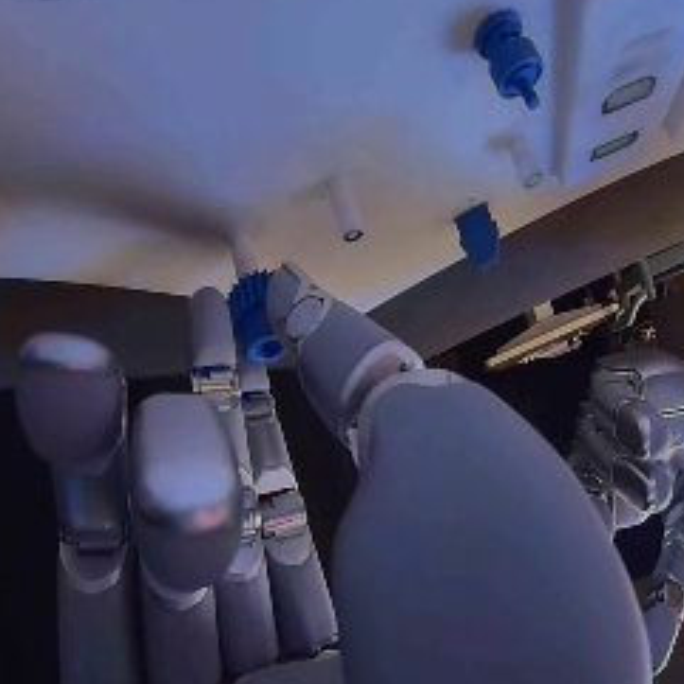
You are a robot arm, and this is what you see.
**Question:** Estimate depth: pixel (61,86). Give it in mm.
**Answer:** 62

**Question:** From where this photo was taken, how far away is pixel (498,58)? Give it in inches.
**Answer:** 3.5

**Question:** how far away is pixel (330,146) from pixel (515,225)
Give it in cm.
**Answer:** 16.3

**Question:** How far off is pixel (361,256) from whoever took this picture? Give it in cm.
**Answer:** 20.6

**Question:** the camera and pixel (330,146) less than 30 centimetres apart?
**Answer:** Yes.

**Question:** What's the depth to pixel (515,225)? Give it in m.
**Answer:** 0.234

